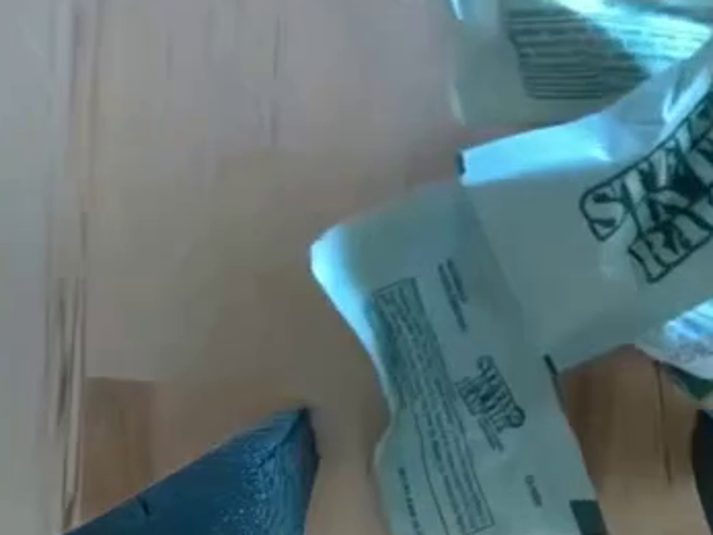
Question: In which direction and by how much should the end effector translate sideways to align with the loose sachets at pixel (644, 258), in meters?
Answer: right: 0.014

